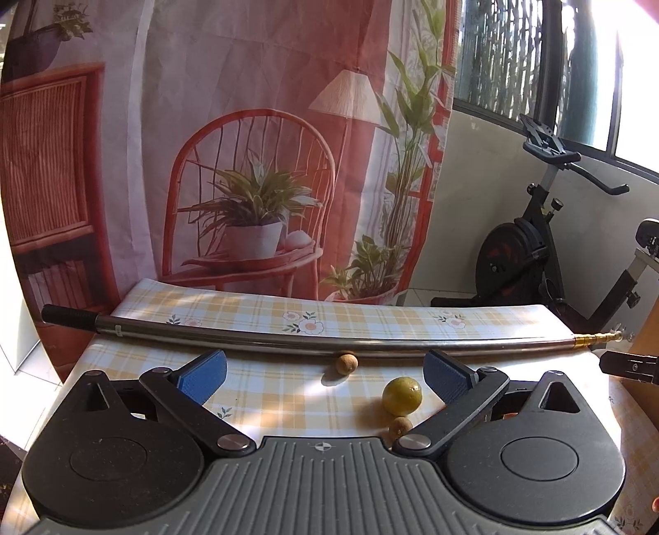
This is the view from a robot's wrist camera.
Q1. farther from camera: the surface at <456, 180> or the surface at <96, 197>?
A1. surface at <456, 180>

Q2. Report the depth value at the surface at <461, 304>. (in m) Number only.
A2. 1.50

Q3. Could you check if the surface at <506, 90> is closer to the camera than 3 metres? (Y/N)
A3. Y

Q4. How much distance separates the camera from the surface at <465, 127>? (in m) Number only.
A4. 1.26

